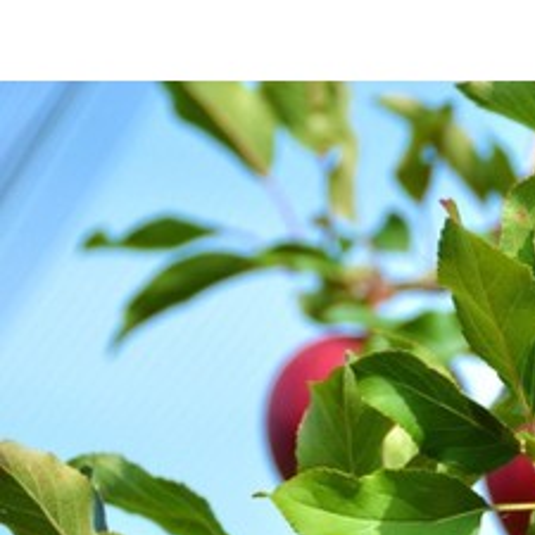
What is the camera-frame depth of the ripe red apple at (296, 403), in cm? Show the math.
Edges: (357, 336), (280, 479)
Real size parallel to the image plane ≈ 5.4 cm
Size in the image = √((357 − 280)² + (479 − 336)²) = 162 px
Focal length ≈ 6170 px
Distance from the camera = focal length × real size ÷ size in the image = 6170 × 5.4 ÷ 162 = 205.7 cm
